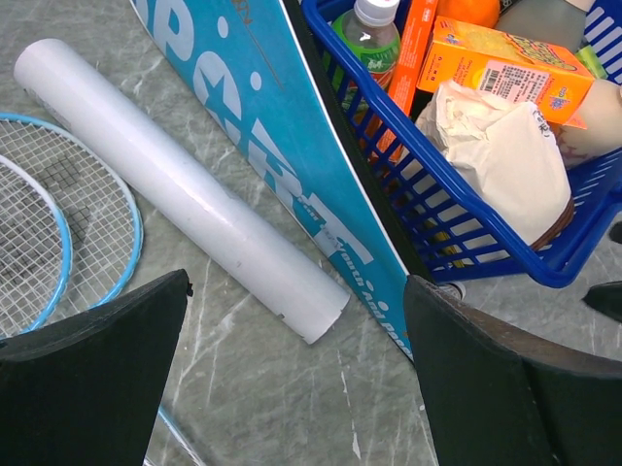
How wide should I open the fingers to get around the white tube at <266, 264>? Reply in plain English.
Around 0.06 metres across.
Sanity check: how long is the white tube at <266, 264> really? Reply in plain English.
It measures roughly 0.39 metres.
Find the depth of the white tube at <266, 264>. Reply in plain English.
That's 0.36 metres.
